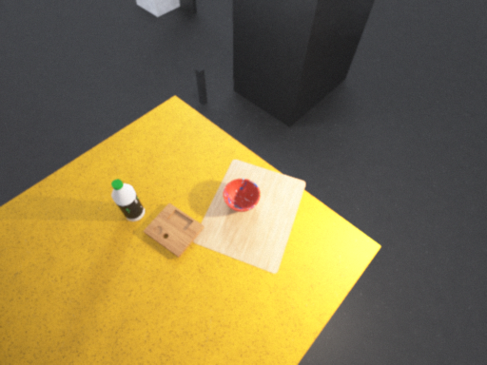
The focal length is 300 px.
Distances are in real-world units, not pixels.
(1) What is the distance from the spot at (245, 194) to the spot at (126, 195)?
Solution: Roughly 0.382 meters
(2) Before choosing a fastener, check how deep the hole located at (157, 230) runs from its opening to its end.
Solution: Roughly 0.004 meters
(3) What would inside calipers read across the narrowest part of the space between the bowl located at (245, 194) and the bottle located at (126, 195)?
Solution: Roughly 0.262 meters
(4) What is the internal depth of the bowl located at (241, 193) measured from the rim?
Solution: Roughly 0.053 meters
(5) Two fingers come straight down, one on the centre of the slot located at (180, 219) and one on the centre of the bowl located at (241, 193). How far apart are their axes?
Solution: Roughly 0.210 meters
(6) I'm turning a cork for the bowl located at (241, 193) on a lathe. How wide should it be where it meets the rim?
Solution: Roughly 0.112 meters
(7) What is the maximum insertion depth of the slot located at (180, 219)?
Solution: Roughly 0.009 meters
